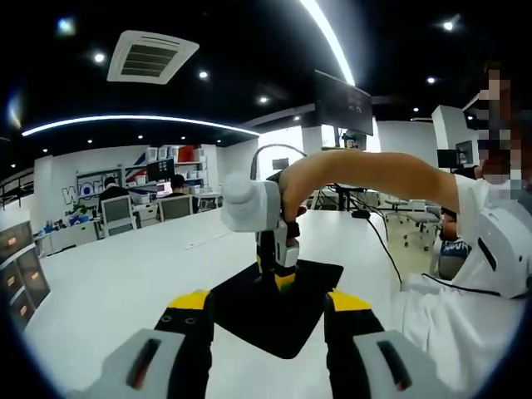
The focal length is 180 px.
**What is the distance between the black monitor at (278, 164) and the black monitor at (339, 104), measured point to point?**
177 inches

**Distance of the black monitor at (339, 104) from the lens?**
34 inches

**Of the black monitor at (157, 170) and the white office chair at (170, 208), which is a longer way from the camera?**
The black monitor

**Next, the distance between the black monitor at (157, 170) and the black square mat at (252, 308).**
123 inches

